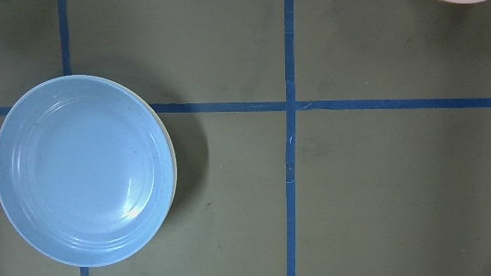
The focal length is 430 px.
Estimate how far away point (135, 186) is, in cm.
47.7
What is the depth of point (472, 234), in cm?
47.6
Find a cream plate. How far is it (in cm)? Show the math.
Pixel: (173, 184)
Opposite edges: (5, 118), (162, 222)
Span in the image = √((162 − 5)² + (222 − 118)²) = 188 px
Actual span ≈ 19.6 cm
Distance = focal length × actual span ÷ span in the image = 430 × 19.6 ÷ 188 = 44.8 cm
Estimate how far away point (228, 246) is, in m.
0.496
